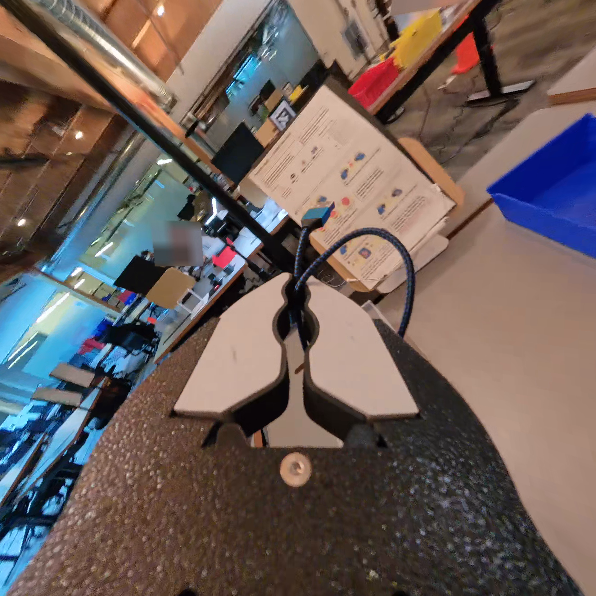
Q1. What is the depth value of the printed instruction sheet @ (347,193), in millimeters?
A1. 623 mm from the camera.

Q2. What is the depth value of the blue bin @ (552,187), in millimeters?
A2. 572 mm from the camera.

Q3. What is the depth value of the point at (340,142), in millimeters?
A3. 614 mm from the camera.

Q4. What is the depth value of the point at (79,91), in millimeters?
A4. 2945 mm from the camera.

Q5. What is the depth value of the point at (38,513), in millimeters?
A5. 3101 mm from the camera.

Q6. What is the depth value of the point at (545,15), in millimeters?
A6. 2234 mm from the camera.

